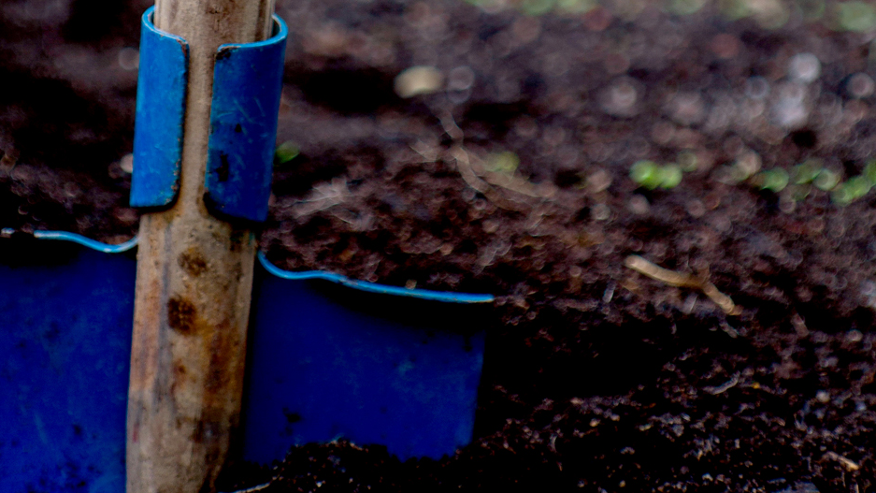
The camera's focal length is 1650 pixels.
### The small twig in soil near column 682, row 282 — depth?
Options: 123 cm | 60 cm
60 cm

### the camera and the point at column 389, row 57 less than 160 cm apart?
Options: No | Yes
Yes

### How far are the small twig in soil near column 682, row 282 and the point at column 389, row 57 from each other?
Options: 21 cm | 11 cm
21 cm

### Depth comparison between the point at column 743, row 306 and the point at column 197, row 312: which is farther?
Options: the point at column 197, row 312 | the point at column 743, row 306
the point at column 743, row 306

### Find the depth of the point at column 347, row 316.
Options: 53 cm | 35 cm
53 cm

